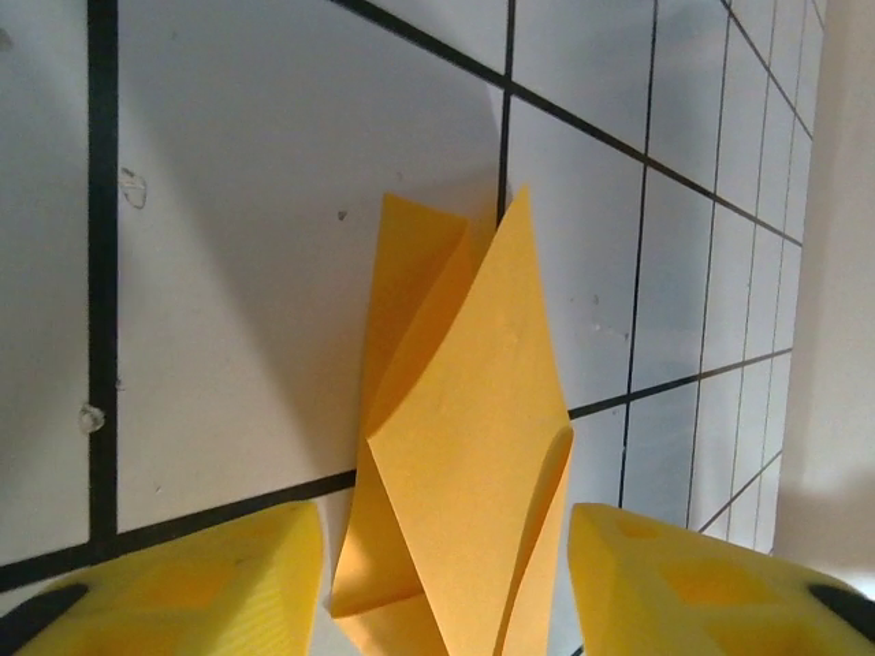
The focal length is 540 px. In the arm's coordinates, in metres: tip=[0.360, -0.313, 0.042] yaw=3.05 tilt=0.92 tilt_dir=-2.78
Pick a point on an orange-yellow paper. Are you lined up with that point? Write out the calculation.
Orange-yellow paper: pixel (447, 563)
Spot straight below the gripper: (326, 482)
Offset right in the image ~ 0.033 m
Offset up in the image ~ -0.030 m
Image right, in the arm's axes = (cos(yaw), sin(yaw)) = (cos(3.05), sin(3.05)) = (-0.996, 0.091)
Image up, in the arm's axes = (-sin(yaw), cos(yaw)) = (-0.091, -0.996)
Move = offset right * image right + offset up * image up = 0.033 * (-0.996, 0.091) + (-0.030) * (-0.091, -0.996) = (-0.030, 0.033) m
Goal = tip + move = (0.360, -0.313) + (-0.030, 0.033) = (0.330, -0.280) m
Length of the move = sqrt((-0.030)**2 + 0.033**2) = 0.045 m
Lined up (within 0.02 m)? 0.045 >= 0.02, so no
